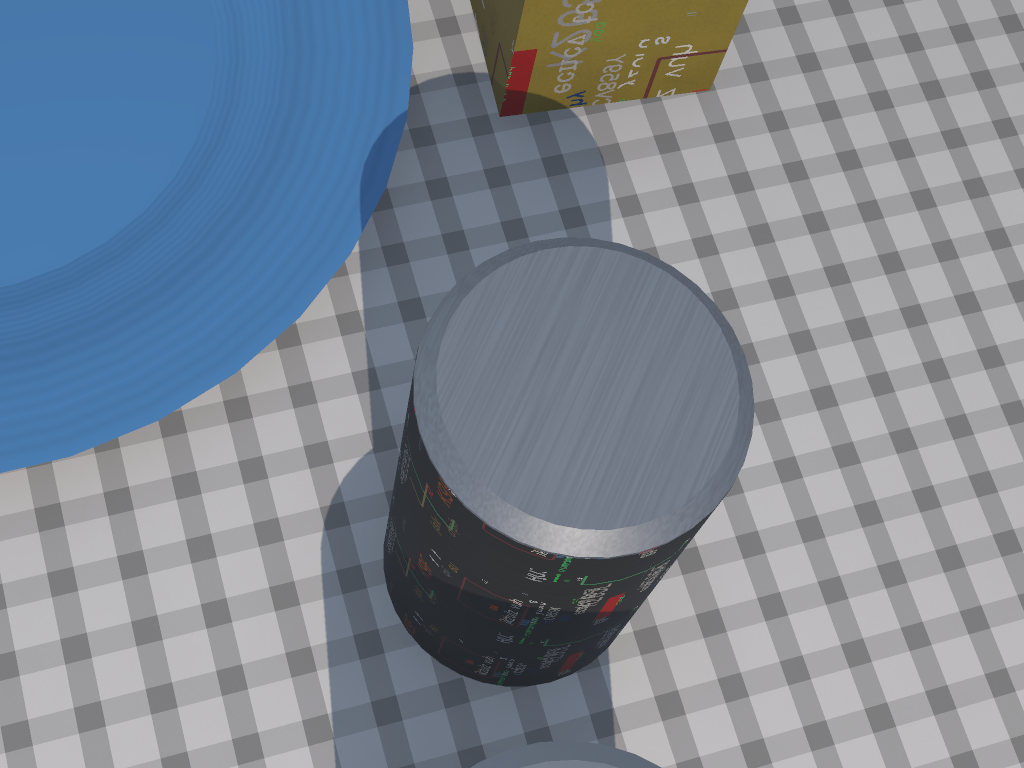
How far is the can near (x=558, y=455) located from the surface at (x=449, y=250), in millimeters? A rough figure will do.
161 millimeters
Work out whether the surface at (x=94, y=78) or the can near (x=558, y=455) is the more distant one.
The surface at (x=94, y=78)
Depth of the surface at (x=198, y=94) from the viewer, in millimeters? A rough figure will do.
453 millimeters
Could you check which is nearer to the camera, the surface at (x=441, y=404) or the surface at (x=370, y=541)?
The surface at (x=441, y=404)
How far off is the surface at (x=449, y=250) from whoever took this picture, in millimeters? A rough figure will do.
449 millimeters
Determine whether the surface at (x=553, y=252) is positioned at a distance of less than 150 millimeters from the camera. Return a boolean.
False
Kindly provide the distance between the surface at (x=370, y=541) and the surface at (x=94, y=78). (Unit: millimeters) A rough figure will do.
154 millimeters
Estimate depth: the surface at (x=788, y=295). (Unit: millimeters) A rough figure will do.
457 millimeters
